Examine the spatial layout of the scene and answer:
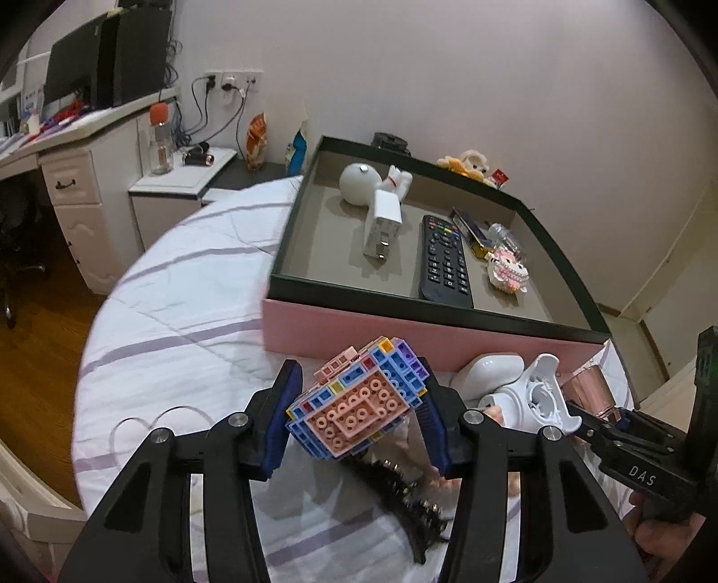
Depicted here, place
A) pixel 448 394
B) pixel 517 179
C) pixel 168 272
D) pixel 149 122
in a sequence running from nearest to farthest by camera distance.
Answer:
1. pixel 448 394
2. pixel 168 272
3. pixel 149 122
4. pixel 517 179

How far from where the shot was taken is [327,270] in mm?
208

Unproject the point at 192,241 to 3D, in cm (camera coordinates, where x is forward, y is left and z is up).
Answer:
(19.4, 12.9, 4.3)

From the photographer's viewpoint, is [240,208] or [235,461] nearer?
[235,461]

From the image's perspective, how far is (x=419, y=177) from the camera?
305 millimetres

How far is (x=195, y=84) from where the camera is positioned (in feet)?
2.372

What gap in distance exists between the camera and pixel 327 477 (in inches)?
4.47

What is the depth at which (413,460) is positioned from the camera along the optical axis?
0.117m

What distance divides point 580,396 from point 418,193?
0.277 m

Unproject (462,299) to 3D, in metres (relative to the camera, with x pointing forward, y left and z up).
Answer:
(0.195, -0.082, -0.004)

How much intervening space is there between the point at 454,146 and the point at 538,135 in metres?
0.441

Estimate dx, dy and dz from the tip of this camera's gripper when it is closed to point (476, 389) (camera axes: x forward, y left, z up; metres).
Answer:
(0.018, -0.075, -0.022)

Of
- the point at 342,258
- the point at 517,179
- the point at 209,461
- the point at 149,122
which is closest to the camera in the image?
the point at 209,461

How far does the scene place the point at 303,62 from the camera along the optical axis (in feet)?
2.406

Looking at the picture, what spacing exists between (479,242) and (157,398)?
310 millimetres

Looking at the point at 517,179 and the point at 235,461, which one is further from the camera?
the point at 517,179

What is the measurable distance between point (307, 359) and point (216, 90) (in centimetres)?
114.4

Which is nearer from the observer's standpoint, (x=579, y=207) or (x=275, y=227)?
(x=275, y=227)

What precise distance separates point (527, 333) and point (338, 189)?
0.244 metres

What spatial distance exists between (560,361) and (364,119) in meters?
1.048

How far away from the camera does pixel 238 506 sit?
0.043 m

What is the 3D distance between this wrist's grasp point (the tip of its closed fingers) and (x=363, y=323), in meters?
0.022

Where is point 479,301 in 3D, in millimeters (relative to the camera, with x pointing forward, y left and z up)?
(229, -114, -6)

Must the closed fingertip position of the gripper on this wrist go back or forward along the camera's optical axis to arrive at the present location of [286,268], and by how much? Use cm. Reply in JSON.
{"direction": "forward", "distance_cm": 4.4}

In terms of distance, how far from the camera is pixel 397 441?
0.405 ft

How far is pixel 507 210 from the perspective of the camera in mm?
327

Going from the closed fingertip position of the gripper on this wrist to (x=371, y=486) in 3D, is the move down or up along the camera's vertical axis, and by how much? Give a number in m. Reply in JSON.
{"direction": "down", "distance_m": 0.061}
